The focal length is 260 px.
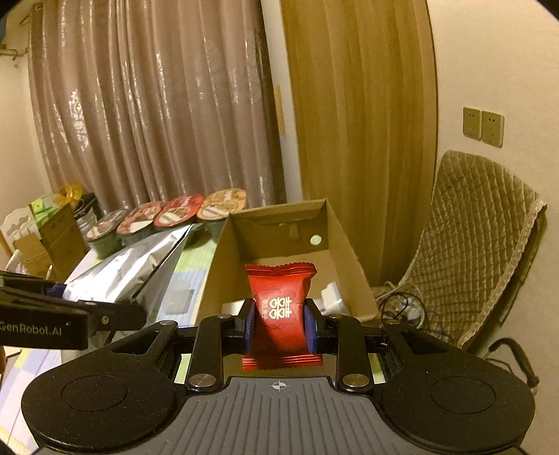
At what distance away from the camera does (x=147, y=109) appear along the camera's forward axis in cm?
131.4

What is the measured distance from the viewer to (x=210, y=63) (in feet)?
4.062

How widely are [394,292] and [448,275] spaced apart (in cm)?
20.7

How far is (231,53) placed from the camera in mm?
1210

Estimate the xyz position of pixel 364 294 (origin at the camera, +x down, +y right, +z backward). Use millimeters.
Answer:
(66, 109, -311)

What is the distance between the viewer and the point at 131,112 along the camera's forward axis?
1.280 metres

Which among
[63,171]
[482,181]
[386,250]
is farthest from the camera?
[63,171]

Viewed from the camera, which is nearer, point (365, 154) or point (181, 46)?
point (365, 154)

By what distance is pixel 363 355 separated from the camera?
0.068 meters

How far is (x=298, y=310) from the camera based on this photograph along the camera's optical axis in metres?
0.129

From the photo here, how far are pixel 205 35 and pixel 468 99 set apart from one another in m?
1.395

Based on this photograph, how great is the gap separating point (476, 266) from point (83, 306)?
770 mm

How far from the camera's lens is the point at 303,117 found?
0.698 m

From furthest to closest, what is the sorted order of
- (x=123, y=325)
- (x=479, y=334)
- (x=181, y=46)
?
(x=181, y=46)
(x=479, y=334)
(x=123, y=325)

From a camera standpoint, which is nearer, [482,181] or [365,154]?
[482,181]

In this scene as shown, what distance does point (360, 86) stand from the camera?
25.61 inches

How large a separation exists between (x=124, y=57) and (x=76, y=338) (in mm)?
1730

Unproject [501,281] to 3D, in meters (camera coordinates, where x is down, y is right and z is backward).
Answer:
(0.095, 0.529, -0.445)

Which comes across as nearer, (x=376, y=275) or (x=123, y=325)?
(x=123, y=325)

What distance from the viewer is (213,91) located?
133.1 cm

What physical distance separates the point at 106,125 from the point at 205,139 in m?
0.696

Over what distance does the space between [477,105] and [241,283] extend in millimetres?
785

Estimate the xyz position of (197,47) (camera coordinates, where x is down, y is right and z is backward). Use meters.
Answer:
(-1.146, -0.477, -1.181)
